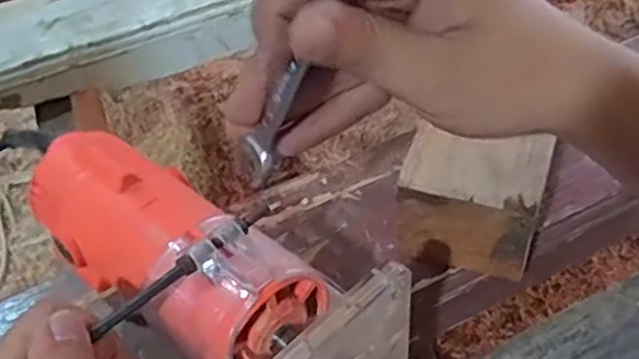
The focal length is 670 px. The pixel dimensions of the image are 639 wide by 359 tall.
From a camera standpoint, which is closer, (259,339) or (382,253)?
(259,339)

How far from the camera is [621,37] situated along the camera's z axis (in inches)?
43.95

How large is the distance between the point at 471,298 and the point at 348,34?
21.8 cm

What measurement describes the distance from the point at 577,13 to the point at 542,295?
1.719 feet

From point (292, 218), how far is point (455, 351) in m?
0.528

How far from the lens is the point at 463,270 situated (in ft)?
1.202

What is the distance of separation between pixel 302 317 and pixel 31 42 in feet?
1.311

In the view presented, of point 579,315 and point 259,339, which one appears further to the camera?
point 579,315

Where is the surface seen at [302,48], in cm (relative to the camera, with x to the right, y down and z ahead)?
(-0.5, -4.4, 23.3)

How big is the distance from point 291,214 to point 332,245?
39 millimetres

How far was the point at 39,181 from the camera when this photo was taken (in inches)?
14.83

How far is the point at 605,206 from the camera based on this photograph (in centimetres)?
38.5

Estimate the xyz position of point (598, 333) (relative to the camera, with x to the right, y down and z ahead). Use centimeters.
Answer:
(16.8, 9.3, 37.9)

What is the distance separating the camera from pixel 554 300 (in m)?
0.901

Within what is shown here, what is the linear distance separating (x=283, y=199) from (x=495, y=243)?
146 millimetres

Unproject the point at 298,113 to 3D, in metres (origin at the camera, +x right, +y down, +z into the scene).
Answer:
(-0.008, -0.029, 0.305)

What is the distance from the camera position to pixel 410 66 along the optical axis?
0.814ft

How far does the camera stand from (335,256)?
1.266 feet

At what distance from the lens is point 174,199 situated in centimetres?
35.2

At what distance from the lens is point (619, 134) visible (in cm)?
27.1
